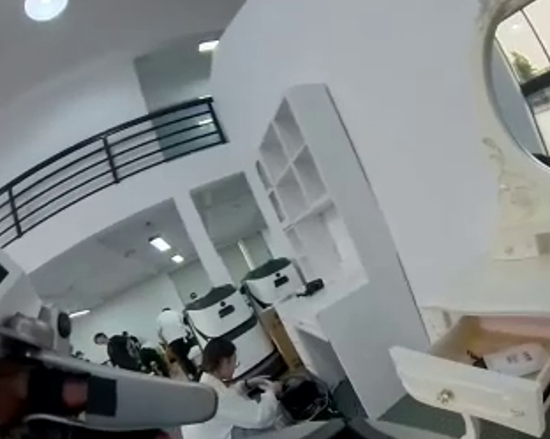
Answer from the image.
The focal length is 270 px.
<question>Report the depth value at point (138, 208).
(A) 11.4ft
(B) 8.0ft
(C) 5.6ft
(D) 16.4ft</question>
<answer>A</answer>
<question>Determine the distance from point (341, 237) to point (138, 208).
(A) 8.9ft
(B) 14.6ft</question>
<answer>A</answer>
<question>Of the two, point (145, 298) and point (452, 133), which is closest to the camera?
(A) point (452, 133)
(B) point (145, 298)</question>
<answer>A</answer>
